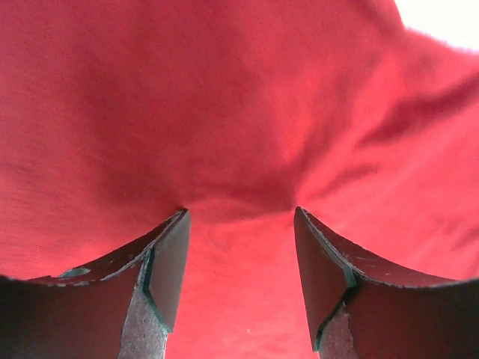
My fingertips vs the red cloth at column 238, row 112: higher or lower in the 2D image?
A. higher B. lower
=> B
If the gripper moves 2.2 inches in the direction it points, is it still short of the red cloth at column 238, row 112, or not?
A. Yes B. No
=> B
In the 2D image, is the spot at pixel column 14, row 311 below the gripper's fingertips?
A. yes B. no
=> A
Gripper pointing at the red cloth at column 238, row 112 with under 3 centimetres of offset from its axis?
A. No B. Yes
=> A
